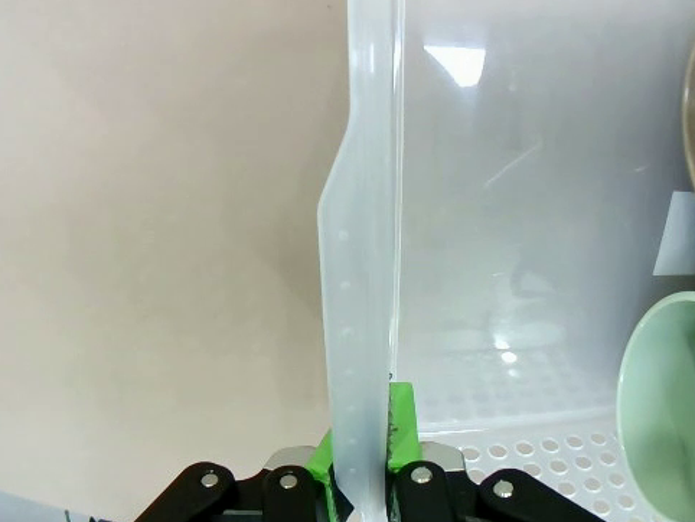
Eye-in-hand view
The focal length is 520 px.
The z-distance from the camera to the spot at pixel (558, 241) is 200 millimetres.
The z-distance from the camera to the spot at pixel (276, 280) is 217 millimetres.
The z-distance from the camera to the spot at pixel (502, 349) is 224 millimetres.
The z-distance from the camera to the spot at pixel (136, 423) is 270 millimetres.
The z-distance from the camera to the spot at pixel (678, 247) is 198 millimetres.
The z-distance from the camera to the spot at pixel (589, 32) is 156 millimetres.
